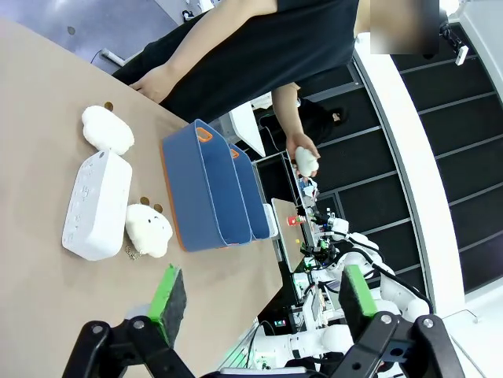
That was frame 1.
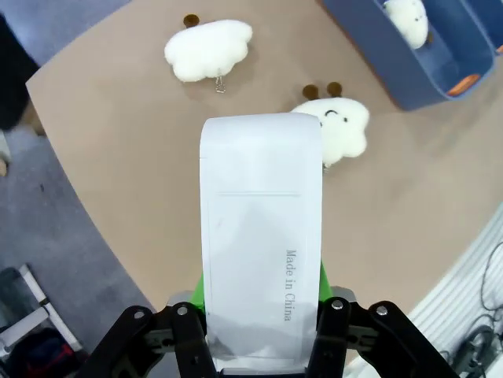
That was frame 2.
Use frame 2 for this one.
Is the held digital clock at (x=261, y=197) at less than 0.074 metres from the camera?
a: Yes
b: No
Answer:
b
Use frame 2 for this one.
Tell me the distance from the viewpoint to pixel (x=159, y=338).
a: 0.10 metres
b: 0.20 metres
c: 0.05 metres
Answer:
a
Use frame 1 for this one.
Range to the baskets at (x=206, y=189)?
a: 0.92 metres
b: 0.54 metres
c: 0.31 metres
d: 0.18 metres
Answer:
b
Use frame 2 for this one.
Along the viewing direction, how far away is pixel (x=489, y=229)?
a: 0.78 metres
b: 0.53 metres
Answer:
b
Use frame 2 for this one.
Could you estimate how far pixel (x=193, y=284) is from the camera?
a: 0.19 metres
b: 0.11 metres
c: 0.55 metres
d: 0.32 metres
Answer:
d
